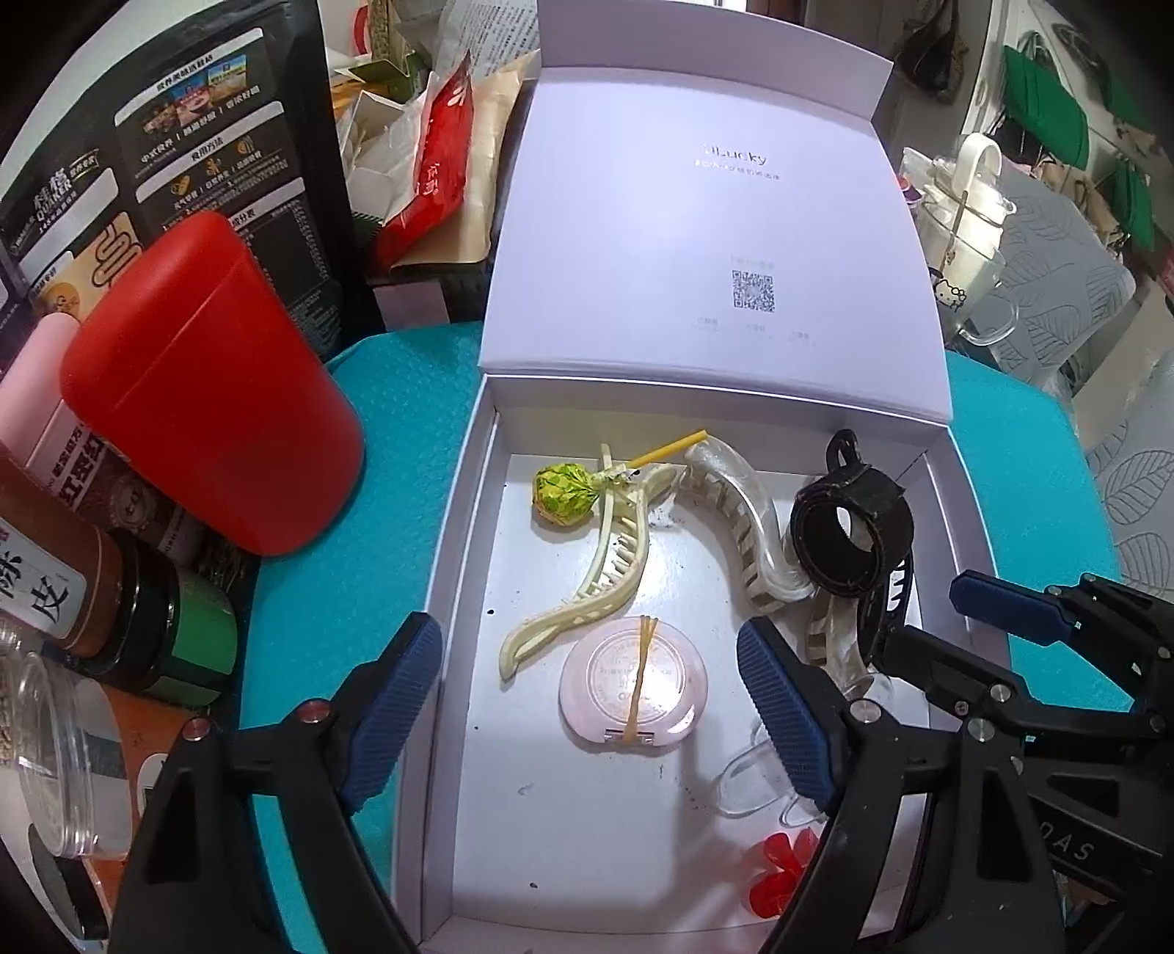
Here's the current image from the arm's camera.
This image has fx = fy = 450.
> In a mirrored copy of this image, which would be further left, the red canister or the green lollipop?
The green lollipop.
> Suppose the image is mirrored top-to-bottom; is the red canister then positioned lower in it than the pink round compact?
Yes.
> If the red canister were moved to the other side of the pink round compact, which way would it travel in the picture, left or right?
Right.
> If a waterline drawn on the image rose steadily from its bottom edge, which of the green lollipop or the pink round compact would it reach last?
The green lollipop.
